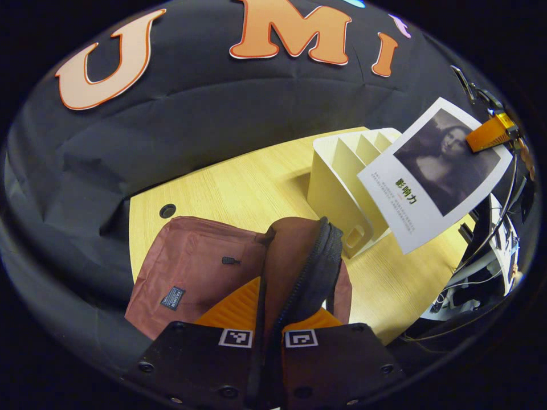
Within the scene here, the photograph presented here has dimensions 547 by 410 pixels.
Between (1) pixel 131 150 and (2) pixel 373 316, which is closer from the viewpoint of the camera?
(2) pixel 373 316

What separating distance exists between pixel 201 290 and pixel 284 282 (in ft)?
0.79

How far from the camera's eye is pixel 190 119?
0.39 metres

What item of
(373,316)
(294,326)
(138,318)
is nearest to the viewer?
(294,326)

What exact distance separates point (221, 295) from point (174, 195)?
40.4 cm

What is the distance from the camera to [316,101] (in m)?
0.51

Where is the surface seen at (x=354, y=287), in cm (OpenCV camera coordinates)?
(18.9, 21.3, 34.8)

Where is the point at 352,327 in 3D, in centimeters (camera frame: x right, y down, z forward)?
(4.1, 6.9, 6.5)

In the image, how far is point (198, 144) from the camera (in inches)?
18.94

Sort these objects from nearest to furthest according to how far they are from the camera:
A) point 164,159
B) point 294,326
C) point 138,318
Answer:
point 294,326
point 138,318
point 164,159

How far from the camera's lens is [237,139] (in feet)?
1.76

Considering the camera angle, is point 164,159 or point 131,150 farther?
point 164,159

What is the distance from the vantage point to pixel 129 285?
41.7 cm

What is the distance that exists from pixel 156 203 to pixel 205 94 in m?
0.41

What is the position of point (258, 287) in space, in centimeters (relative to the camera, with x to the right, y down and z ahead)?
(-1.0, 6.8, 12.0)

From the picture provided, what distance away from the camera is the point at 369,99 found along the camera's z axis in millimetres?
586

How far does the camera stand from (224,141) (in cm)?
51.9

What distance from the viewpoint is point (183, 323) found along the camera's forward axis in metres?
0.06

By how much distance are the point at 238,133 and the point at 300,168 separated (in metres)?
0.24

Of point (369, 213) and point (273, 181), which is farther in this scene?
point (273, 181)

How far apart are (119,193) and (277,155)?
58.8 centimetres

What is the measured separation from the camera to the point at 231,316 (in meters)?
0.08

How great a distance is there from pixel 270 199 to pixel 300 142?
0.34 m
